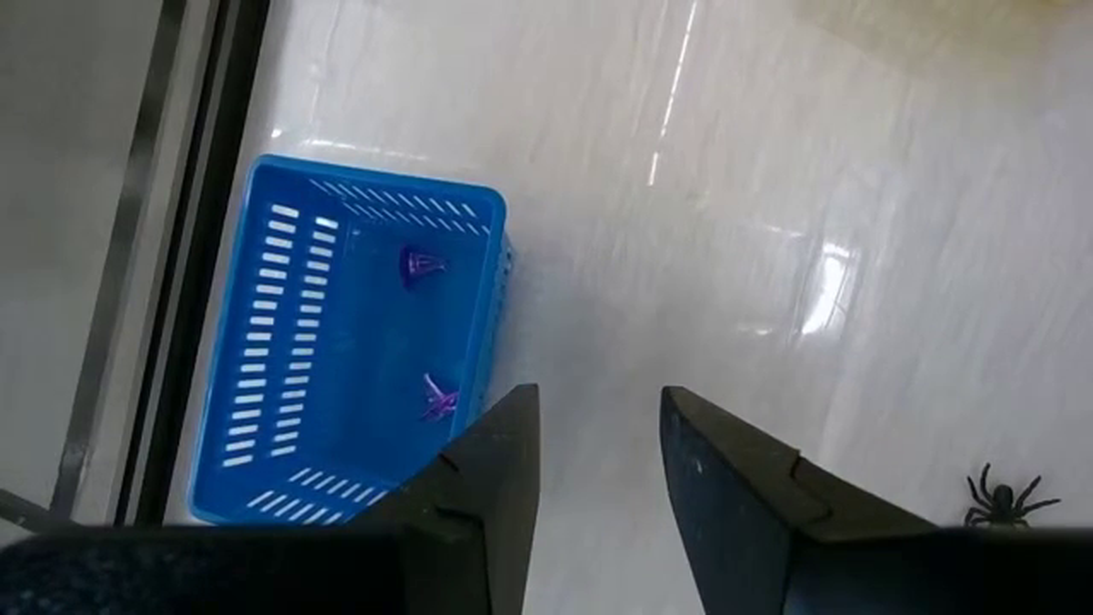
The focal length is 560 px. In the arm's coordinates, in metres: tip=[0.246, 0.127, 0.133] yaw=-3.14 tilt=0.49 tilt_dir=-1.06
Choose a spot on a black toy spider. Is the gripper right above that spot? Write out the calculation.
Black toy spider: at (1008, 511)
Spot straight below the gripper: (654, 379)
Error right in the picture ≈ 0.132 m
Error up in the picture ≈ -0.049 m
Picture right, in the arm's axes = (cos(yaw), sin(yaw)) = (cos(-3.14), sin(-3.14)) = (-1.000, -0.002)
Picture up, in the arm's axes = (-sin(yaw), cos(yaw)) = (0.002, -1.000)
Move = error right × picture right + error up × picture up = 0.132 × (-1.000, -0.002) + (-0.049) × (0.002, -1.000) = (-0.132, 0.049) m
Target = tip + move = (0.246, 0.127) + (-0.132, 0.049) = (0.114, 0.176) m
Distance to move = √((-0.132)² + 0.049²) = 0.141 m
Lined up (within 0.02 m)? 0.141 ≥ 0.02, so no
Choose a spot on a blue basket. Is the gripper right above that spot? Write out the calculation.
Blue basket: at (320, 433)
Spot straight below the gripper: (654, 379)
Error right in the picture ≈ -0.163 m
Error up in the picture ≈ -0.029 m
Picture right, in the arm's axes = (cos(yaw), sin(yaw)) = (cos(-3.14), sin(-3.14)) = (-1.000, -0.002)
Picture up, in the arm's axes = (-sin(yaw), cos(yaw)) = (0.002, -1.000)
Move = error right × picture right + error up × picture up = -0.163 × (-1.000, -0.002) + (-0.029) × (0.002, -1.000) = (0.163, 0.029) m
Target = tip + move = (0.246, 0.127) + (0.163, 0.029) = (0.409, 0.156) m
Distance to move = √(0.163² + 0.029²) = 0.166 m
Lined up (within 0.02 m)? 0.166 ≥ 0.02, so no
